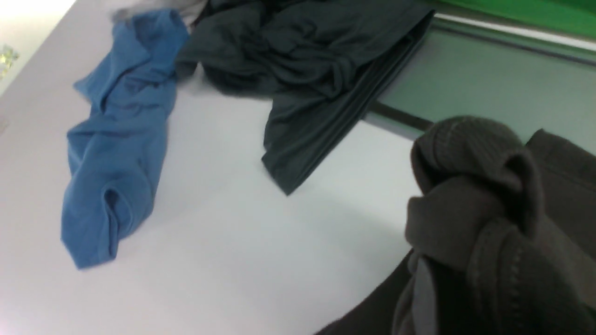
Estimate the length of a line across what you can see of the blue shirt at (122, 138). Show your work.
Actual size ~ 11.2 cm
Edge pixels: (70, 129), (166, 147)
Apparent size = sqrt((166 - 70)**2 + (147 - 129)**2) = 98 px
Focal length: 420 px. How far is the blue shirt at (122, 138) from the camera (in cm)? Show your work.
Distance = focal length * actual size / apparent size = 420 * 11.2 / 98 = 48.0 cm
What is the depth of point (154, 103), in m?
0.49
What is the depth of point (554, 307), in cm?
8.6
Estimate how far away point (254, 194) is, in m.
0.40
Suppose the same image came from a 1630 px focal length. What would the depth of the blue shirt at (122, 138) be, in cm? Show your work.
Distance = focal length * actual size / apparent size = 1630 * 11.2 / 98 = 186.3 cm
